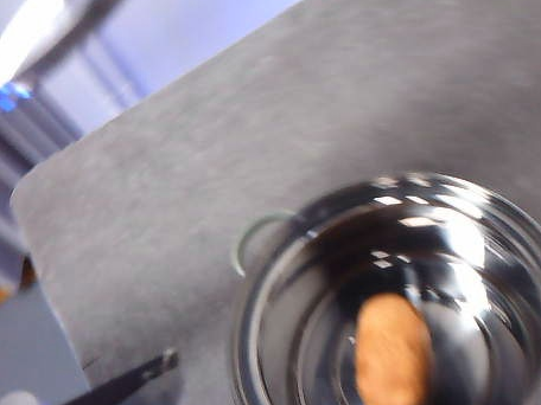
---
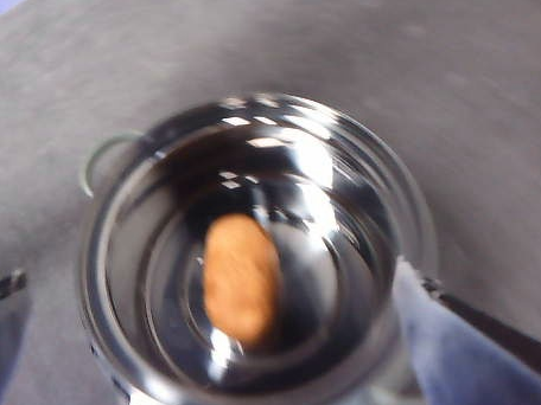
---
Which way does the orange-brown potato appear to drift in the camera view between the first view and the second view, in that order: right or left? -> left
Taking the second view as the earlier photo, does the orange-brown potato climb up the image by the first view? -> no
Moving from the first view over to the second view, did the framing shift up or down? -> down
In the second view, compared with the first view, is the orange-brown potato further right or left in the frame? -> left
